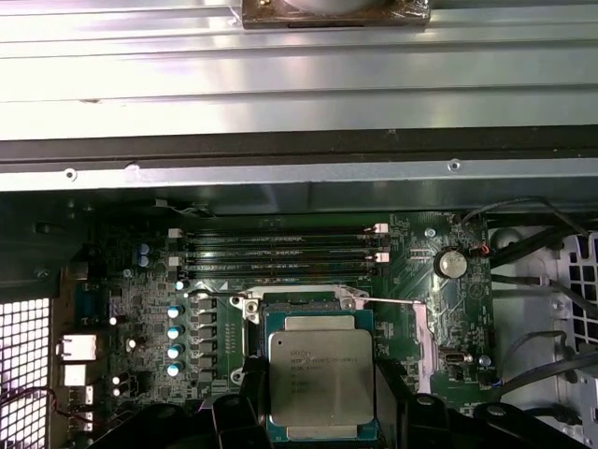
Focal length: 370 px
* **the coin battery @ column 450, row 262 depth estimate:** 11 inches
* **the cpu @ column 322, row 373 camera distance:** 6 inches
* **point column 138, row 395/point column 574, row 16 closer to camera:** point column 138, row 395
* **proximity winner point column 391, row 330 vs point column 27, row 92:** point column 391, row 330
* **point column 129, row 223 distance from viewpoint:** 11 inches
